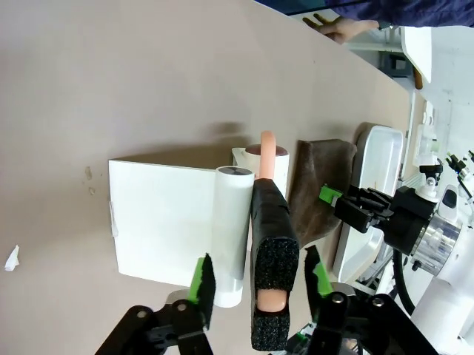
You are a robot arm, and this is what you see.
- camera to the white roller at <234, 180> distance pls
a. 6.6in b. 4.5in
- a. 6.6in
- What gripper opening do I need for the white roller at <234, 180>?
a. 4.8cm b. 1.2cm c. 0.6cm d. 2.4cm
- d. 2.4cm
